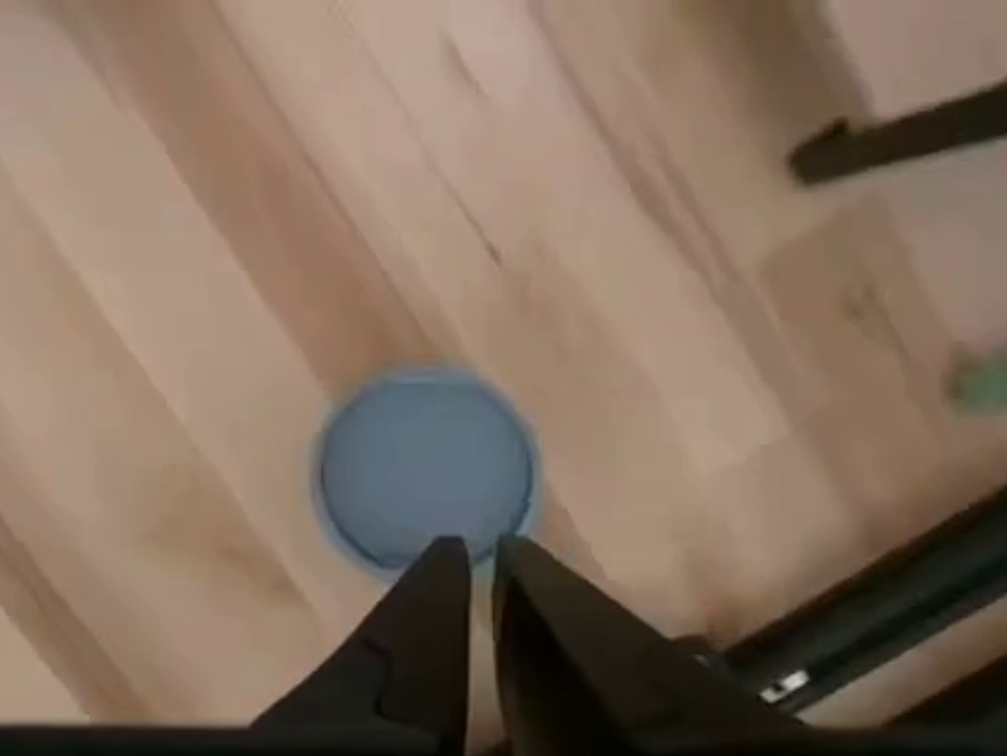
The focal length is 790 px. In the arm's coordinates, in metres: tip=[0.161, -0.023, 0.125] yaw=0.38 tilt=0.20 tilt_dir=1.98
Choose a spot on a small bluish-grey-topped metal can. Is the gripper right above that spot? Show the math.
Small bluish-grey-topped metal can: at (428, 467)
Going straight down, the gripper lands at: (440, 422)
Gap right in the image ≈ -0.004 m
Gap up in the image ≈ -0.016 m
Image right, in the arm's axes = (cos(yaw), sin(yaw)) = (cos(0.38), sin(0.38)) = (0.929, 0.371)
Image up, in the arm's axes = (-sin(yaw), cos(yaw)) = (-0.371, 0.929)
Move = gap right * image right + gap up * image up = -0.004 * (0.929, 0.371) + (-0.016) * (-0.371, 0.929) = (0.002, -0.016) m
Goal = tip + move = (0.161, -0.023) + (0.002, -0.016) = (0.163, -0.039) m
Distance to move = sqrt(0.002^2 + (-0.016)^2) = 0.016 m
Lined up (within 0.02 m)? 0.016 < 0.02, so yes
